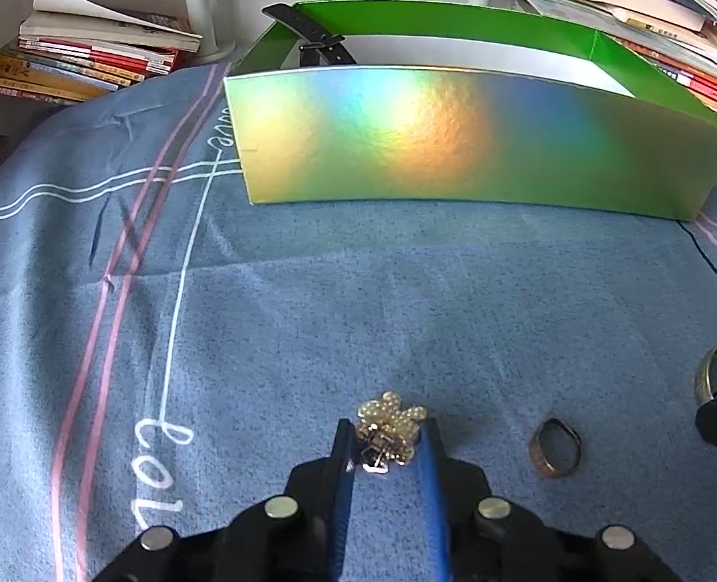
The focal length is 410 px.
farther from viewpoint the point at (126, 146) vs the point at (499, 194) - the point at (126, 146)
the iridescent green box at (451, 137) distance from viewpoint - 0.174 metres
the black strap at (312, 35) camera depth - 0.178 metres
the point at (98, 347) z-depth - 0.154 metres
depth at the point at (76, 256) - 0.195 metres
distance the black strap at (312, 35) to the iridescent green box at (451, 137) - 0.090 metres
